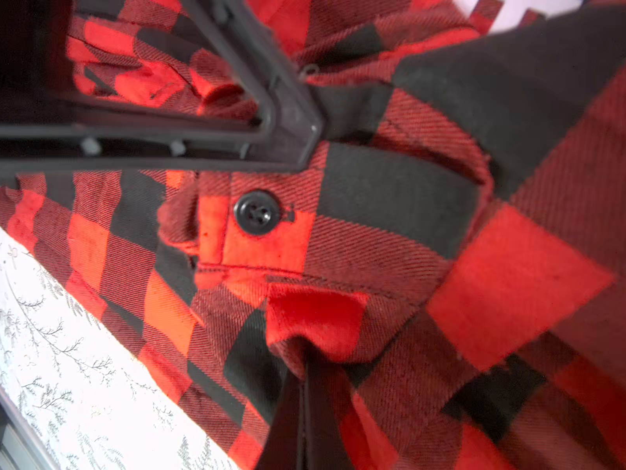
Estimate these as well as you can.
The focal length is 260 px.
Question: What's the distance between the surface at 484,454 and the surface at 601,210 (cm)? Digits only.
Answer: 8.0

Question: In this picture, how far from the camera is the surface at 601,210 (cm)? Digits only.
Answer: 6.1

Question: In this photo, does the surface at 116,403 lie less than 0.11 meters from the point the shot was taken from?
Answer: no

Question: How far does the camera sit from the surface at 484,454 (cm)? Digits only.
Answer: 9.1

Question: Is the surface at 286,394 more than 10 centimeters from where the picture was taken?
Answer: no

